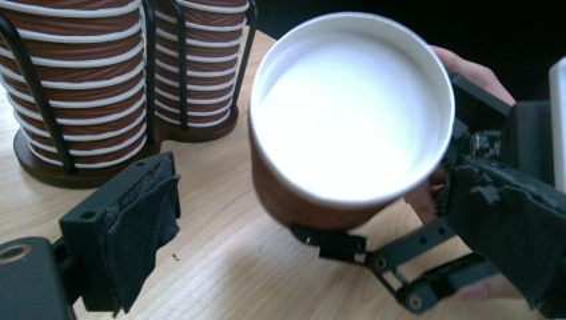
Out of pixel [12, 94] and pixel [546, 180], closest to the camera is pixel [546, 180].
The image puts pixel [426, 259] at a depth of 24.5 cm.
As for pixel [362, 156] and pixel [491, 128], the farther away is pixel [491, 128].
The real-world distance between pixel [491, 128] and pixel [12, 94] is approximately 28.8 cm.
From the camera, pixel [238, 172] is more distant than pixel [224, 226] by 4.8 cm.
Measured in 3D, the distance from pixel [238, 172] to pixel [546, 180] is 21.9 cm.
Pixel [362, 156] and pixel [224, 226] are 15.6 cm apart.
